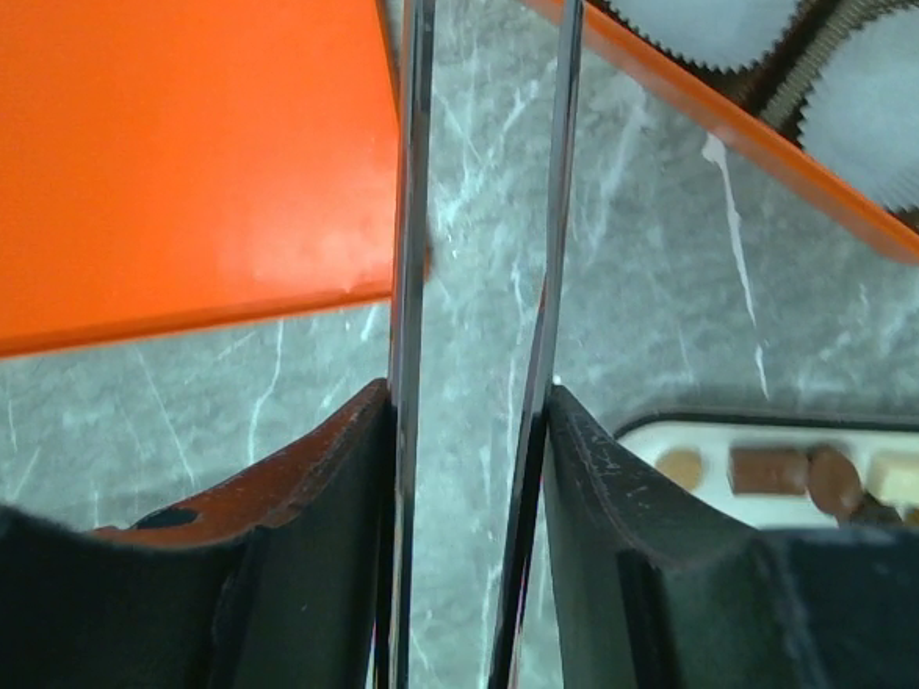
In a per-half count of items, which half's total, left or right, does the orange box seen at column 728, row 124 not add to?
left

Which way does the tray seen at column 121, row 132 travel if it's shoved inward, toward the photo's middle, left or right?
right

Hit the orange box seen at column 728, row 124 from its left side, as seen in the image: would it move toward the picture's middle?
no

